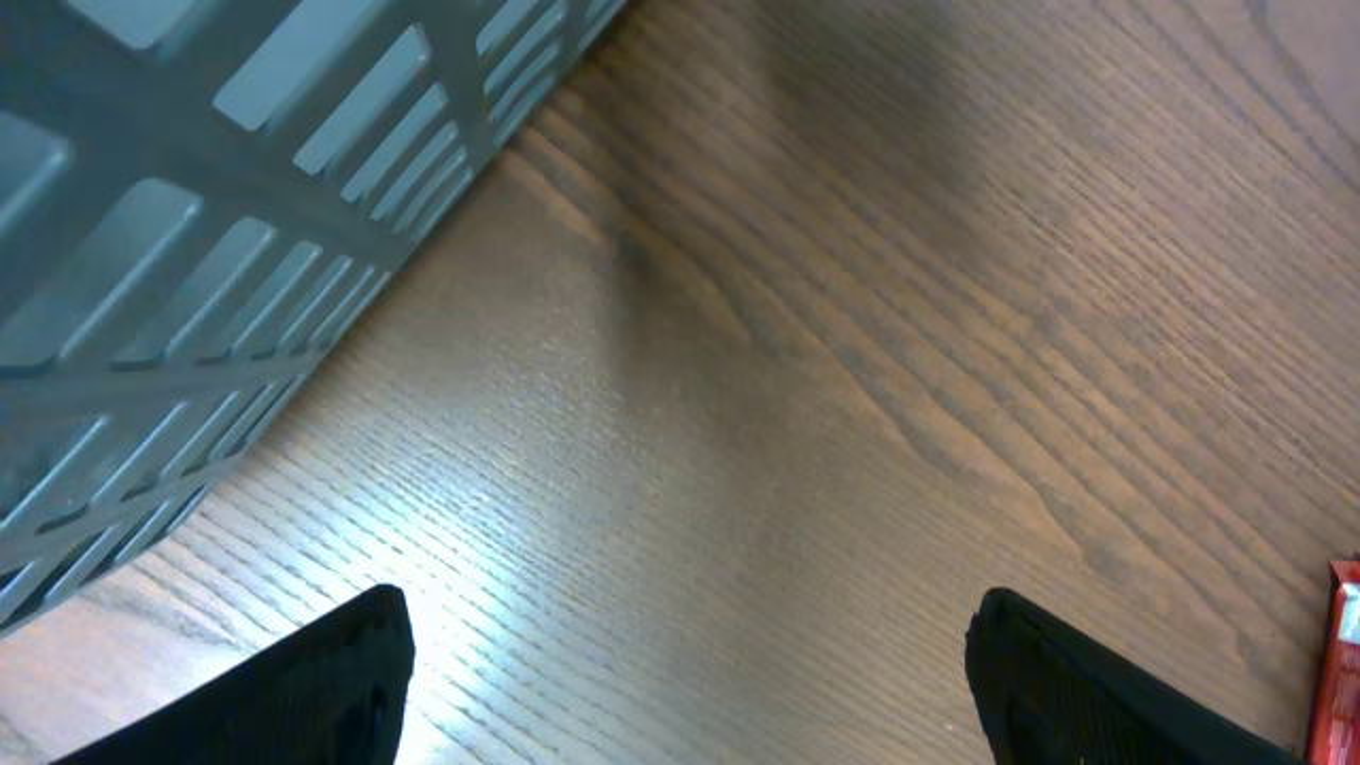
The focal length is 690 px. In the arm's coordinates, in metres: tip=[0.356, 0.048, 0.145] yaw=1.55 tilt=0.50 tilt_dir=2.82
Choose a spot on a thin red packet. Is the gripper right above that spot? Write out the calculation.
Thin red packet: at (1329, 725)
Going straight down, the gripper lands at: (612, 484)
Gap right in the picture ≈ 0.301 m
Gap up in the picture ≈ -0.104 m
Picture right, in the arm's axes = (cos(yaw), sin(yaw)) = (cos(1.55), sin(1.55)) = (0.021, 1.000)
Picture up, in the arm's axes = (-sin(yaw), cos(yaw)) = (-1.000, 0.021)
Move = gap right · picture right + gap up · picture up = 0.301 · (0.021, 1.000) + (-0.104) · (-1.000, 0.021) = (0.110, 0.299) m
Target = tip + move = (0.356, 0.048) + (0.110, 0.299) = (0.466, 0.347) m
Length of the move = √(0.110² + 0.299²) = 0.319 m
Lined up (within 0.02 m)? 0.319 ≥ 0.02, so no
